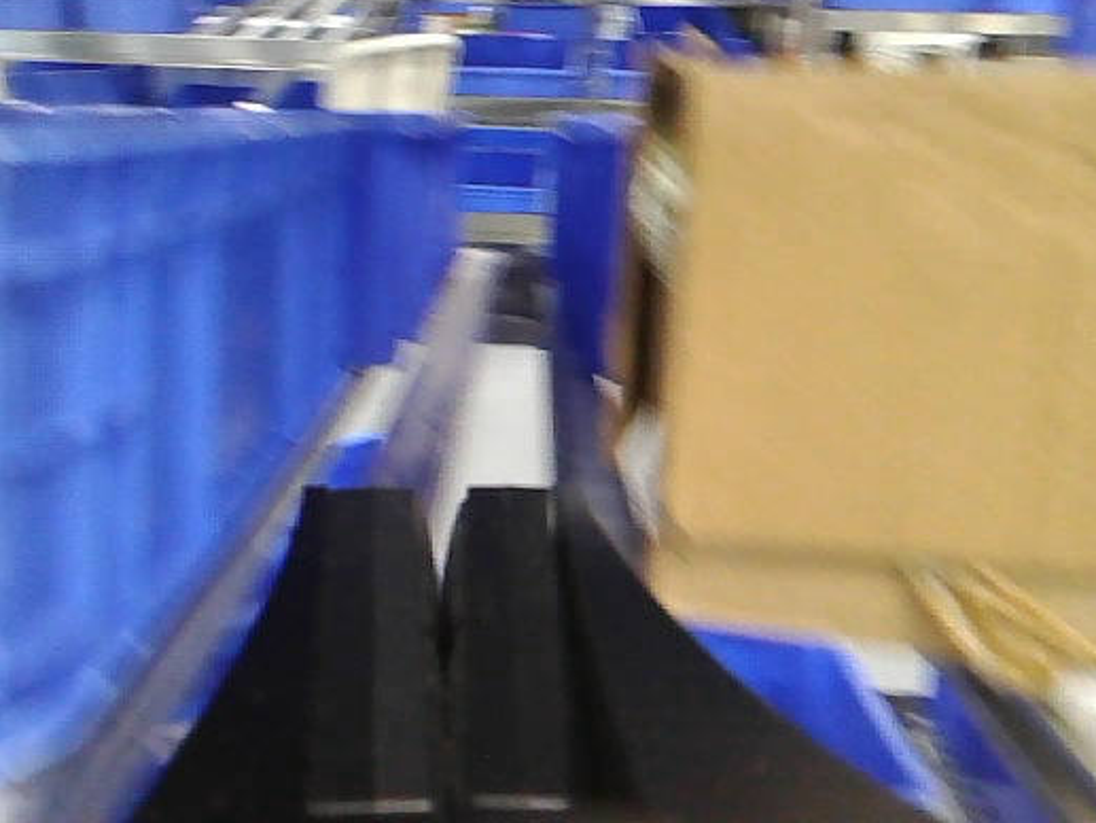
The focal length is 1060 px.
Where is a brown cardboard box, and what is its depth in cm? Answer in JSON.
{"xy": [887, 314], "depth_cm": 32.8}
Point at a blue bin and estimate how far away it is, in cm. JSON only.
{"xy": [58, 399], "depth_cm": 27.6}
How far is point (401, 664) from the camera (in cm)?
8.4
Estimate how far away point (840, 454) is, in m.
0.34
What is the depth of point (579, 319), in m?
0.69
